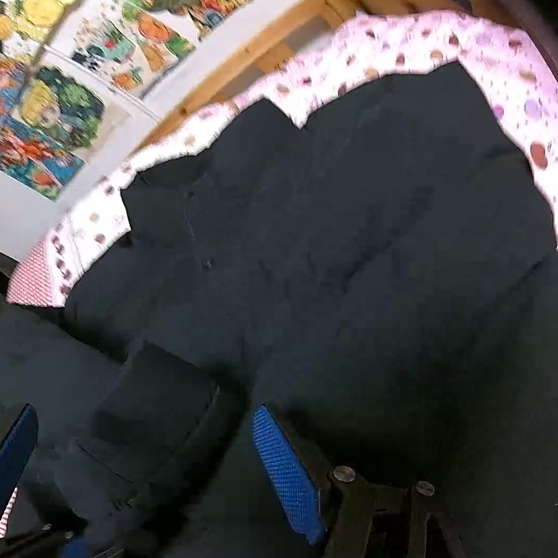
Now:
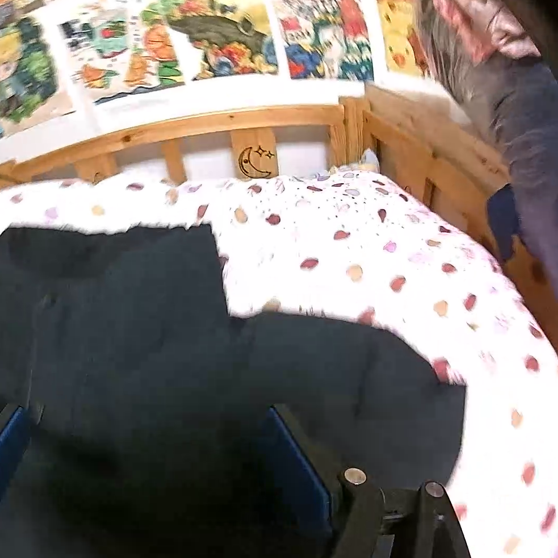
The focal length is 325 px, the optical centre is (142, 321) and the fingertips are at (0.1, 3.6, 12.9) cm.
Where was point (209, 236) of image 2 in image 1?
[268, 103]
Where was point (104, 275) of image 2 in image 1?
[213, 160]
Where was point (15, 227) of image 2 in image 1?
[142, 171]
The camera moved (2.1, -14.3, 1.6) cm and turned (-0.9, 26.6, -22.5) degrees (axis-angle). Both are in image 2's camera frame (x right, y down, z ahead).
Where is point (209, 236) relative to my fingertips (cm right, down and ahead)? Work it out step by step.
Same point in image 1: (268, 103)
Lens distortion: too large to triangulate
Estimated depth ≈ 26.1 cm
Right of the camera ≈ 5.6 cm
Down from the camera ≈ -7.1 cm
From the fingertips = (right, down, depth) − fingertips = (5.6, -7.1, 26.1) − (0.1, 3.6, 12.9) = (5.5, -10.7, 13.2) cm
If I closed now, would that point be between the fingertips? no
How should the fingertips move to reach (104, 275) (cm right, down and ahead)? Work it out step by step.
Same point in image 1: (213, 160)
Lens distortion: too large to triangulate
Estimated depth ≈ 28.1 cm
Right of the camera = (x − centre x) × depth ÷ focal length = (104 − 142) × 28.1 ÷ 325 = -3.3 cm
Down from the camera = (y − centre y) × depth ÷ focal length = (275 − 321) × 28.1 ÷ 325 = -4.0 cm
From the fingertips = (right, down, depth) − fingertips = (-3.3, -4.0, 28.1) − (0.1, 3.6, 12.9) = (-3.4, -7.6, 15.2) cm
If I closed now, would that point be between the fingertips? no
